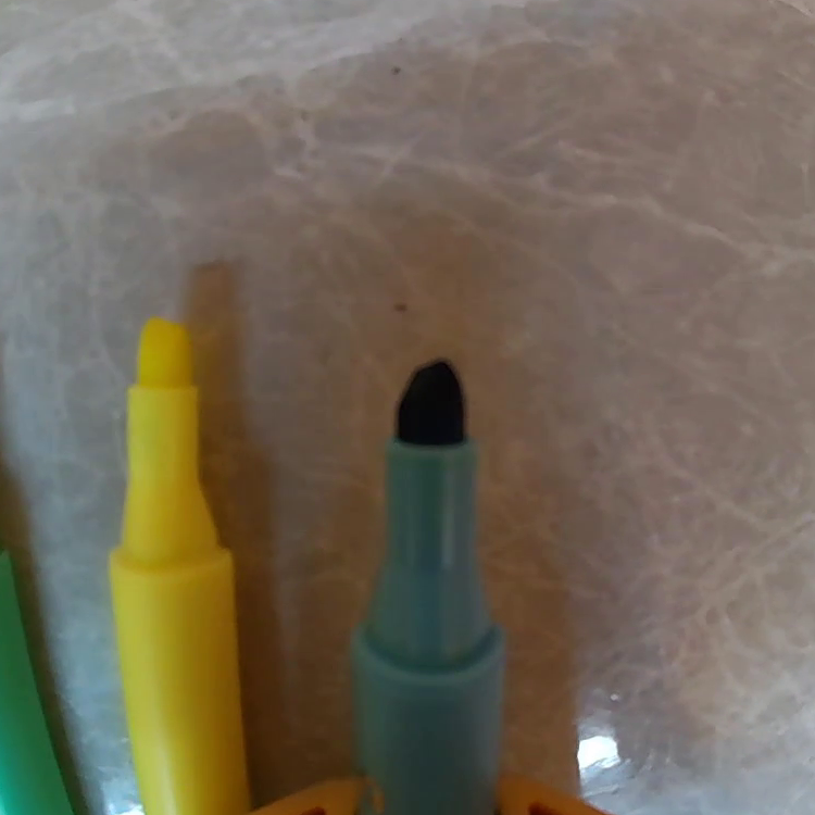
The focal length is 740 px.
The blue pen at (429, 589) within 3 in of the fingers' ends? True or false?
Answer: true
